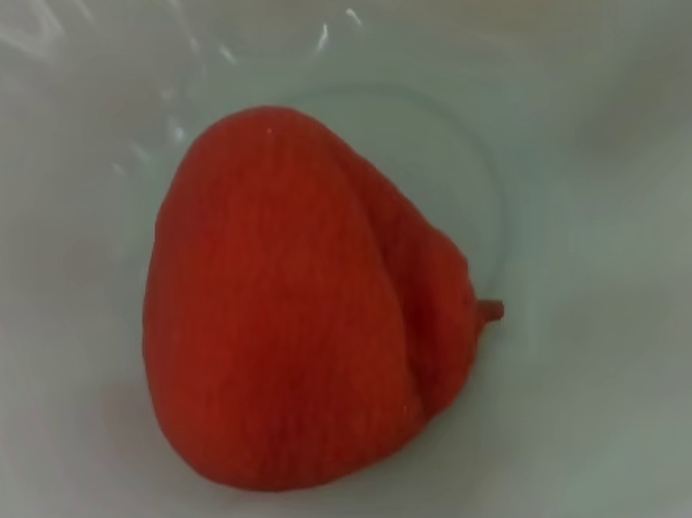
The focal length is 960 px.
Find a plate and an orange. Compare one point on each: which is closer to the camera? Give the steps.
Plate: pixel (616, 215), depth ≈ 23.6 cm
Orange: pixel (291, 381), depth ≈ 19.6 cm
Depths: 19.6 < 23.6
Answer: orange
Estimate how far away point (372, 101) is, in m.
0.278
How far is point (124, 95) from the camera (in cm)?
27.9
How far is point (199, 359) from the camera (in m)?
0.196
